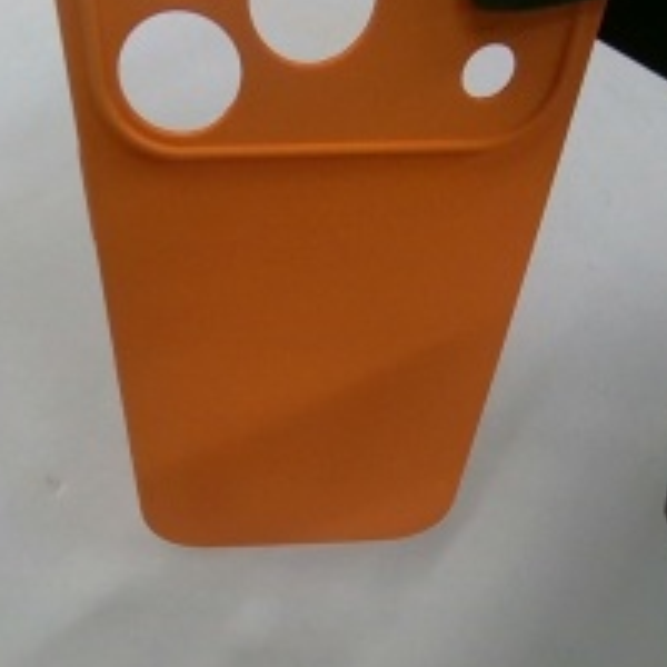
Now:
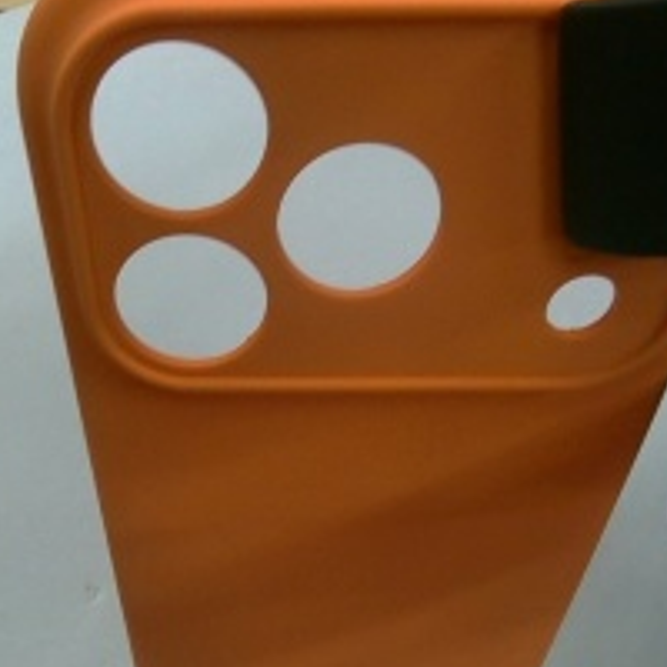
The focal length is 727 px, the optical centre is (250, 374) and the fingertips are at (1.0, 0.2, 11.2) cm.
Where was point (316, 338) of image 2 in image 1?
[282, 107]
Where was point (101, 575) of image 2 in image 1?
[63, 464]
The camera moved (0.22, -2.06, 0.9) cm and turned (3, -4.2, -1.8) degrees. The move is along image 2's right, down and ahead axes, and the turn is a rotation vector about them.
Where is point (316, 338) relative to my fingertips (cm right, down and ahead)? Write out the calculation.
Same point in image 1: (282, 107)
Lens distortion: small
Corrected for the turn = (282, 107) rotated by (-3, 4.2, 1.8) degrees = (342, 150)
Disparity in y = 150 − 338 = -188 px
Pixels from centre = 150 − 374 = -224 px
Depth = (focal length × move down − pixels from centre × move ahead) ÷ disparity = (727 × (-2.06) − (-224) × 0.9) ÷ (-188) = (-1497.62 − (-201.6)) ÷ (-188) = -1296.02 ÷ (-188) = 6.9 cm
Right of the camera = (x − centre x) × depth ÷ focal length = (316 − 250) × 6.9 ÷ 727 = 0.6 cm
Down from the camera = (y − centre y) × depth ÷ focal length = (338 − 374) × 6.9 ÷ 727 = -0.3 cm
Offset = (right, down, depth) − fingertips = (0.6, -0.3, 6.9) − (1.0, 0.2, 11.2) = (-0.4, -0.5, -4.3) cm
Would closing now pinch that exact spot? maybe
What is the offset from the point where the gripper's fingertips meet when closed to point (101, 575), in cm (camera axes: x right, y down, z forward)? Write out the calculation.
Same point in image 1: (63, 464)
Lens distortion: small
Corrected for the turn = (63, 464) rotated by (-3, 4.2, 1.8) degrees = (114, 496)
Disparity in y = 496 − 575 = -79 px
Pixels from centre = 496 − 374 = 122 px
Depth = (focal length × move down − pixels from centre × move ahead) ÷ disparity = (727 × (-2.06) − 122 × 0.9) ÷ (-79) = (-1497.62 − 109.8) ÷ (-79) = -1607.42 ÷ (-79) = 20.3 cm
Right of the camera = (x − centre x) × depth ÷ focal length = (101 − 250) × 20.3 ÷ 727 = -4.2 cm
Down from the camera = (y − centre y) × depth ÷ focal length = (575 − 374) × 20.3 ÷ 727 = 5.6 cm
Offset = (right, down, depth) − fingertips = (-4.2, 5.6, 20.3) − (1.0, 0.2, 11.2) = (-5.2, 5.4, 9.1) cm
Would closing now pinch that exact spot? no
